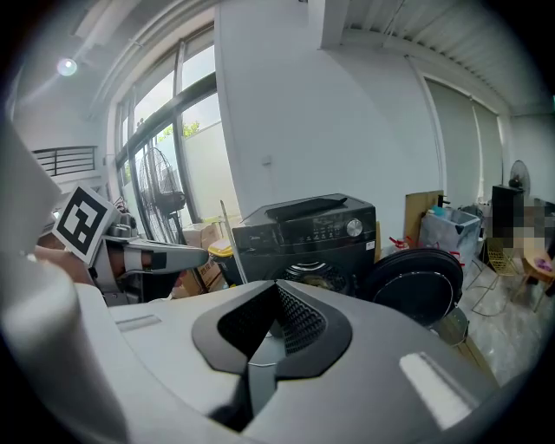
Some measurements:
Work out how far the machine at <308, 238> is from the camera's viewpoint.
Roughly 46.8 centimetres.
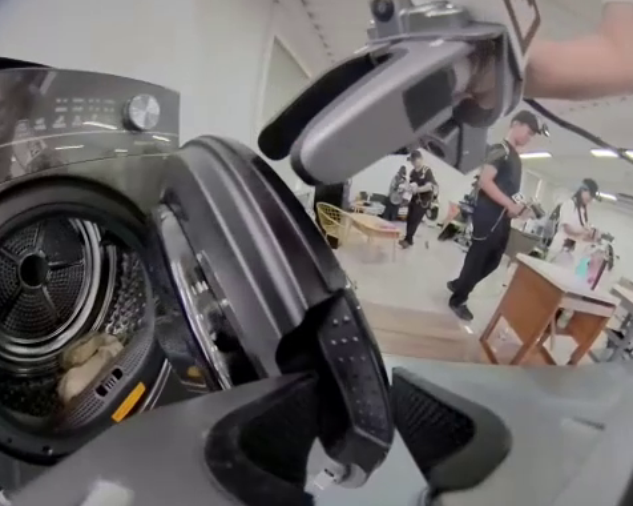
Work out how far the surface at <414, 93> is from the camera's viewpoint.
Roughly 6.5 centimetres.
